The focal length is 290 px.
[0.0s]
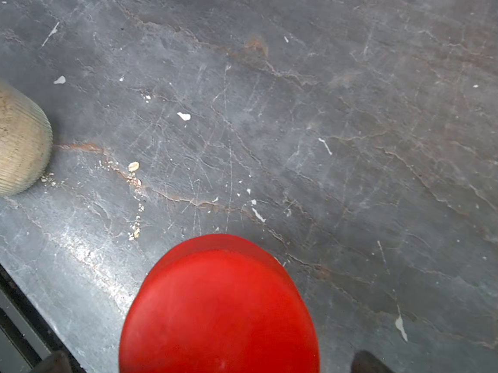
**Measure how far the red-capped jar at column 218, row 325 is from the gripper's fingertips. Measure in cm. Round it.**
2 cm

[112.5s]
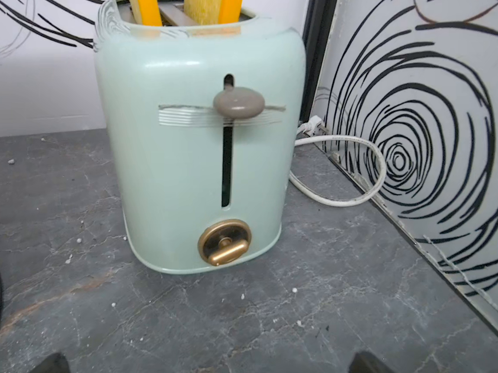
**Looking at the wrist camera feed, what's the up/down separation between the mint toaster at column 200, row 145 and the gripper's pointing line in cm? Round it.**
Up by 4 cm

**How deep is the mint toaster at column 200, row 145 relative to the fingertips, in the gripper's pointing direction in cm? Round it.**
10 cm

